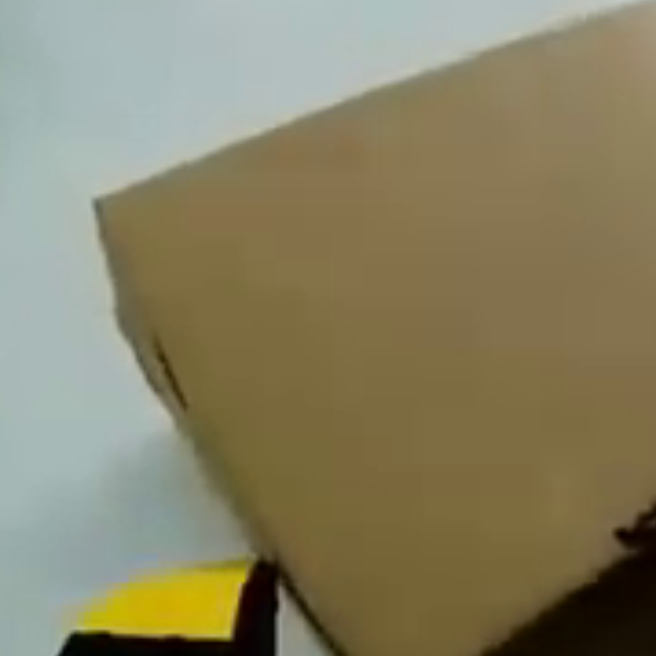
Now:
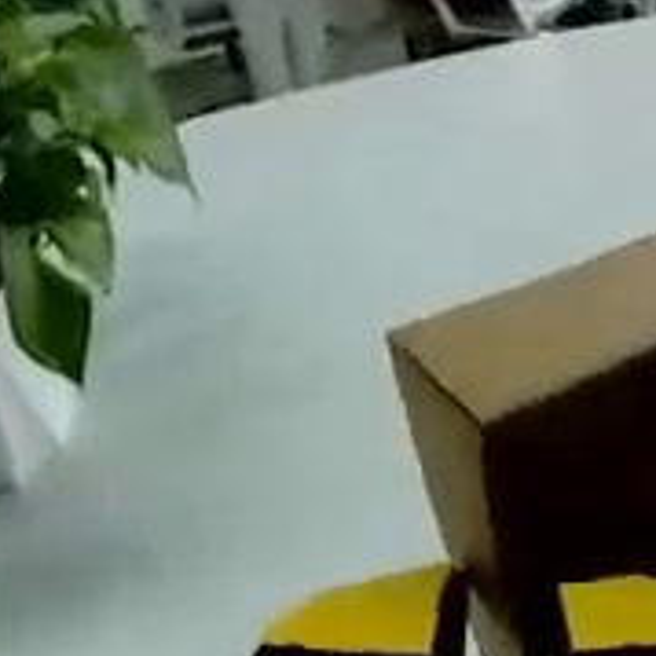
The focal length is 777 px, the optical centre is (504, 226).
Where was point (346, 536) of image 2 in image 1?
[57, 145]
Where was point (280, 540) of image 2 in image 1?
[1, 158]
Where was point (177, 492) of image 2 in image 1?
out of view
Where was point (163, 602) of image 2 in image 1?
out of view
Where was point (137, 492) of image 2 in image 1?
out of view
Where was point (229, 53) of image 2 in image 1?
out of view
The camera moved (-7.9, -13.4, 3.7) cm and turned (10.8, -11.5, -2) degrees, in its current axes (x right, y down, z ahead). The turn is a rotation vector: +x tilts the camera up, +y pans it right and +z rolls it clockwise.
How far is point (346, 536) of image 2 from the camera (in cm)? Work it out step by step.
Same point in image 1: (57, 145)
Lens distortion: too large to triangulate
Estimated depth ~ 36.5 cm
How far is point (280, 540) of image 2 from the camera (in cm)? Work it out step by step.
Same point in image 1: (1, 158)
Lens distortion: too large to triangulate
Estimated depth ~ 36.3 cm
